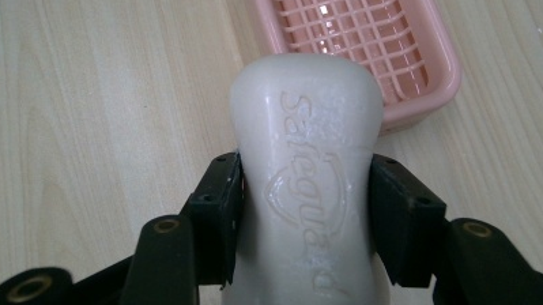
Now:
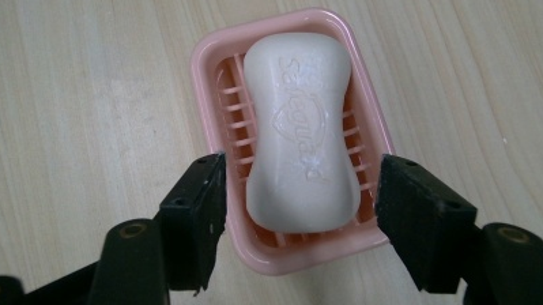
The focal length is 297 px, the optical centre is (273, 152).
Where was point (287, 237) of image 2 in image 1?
hidden
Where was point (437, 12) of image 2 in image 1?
out of view
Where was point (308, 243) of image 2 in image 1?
hidden
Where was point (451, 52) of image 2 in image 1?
out of view
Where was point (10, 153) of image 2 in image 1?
[56, 41]
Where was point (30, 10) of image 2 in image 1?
out of view
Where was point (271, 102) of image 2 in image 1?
moved
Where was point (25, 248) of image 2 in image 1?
[73, 129]
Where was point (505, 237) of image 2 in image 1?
on the gripper
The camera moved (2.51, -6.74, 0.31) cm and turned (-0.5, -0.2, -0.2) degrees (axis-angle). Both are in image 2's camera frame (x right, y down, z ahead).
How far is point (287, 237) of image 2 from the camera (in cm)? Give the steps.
In image 1: hidden, so can't triangulate
Depth by eye ~ 14.3 cm
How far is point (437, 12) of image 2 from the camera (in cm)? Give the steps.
In image 1: out of view, so can't triangulate
Depth by eye ~ 18.4 cm
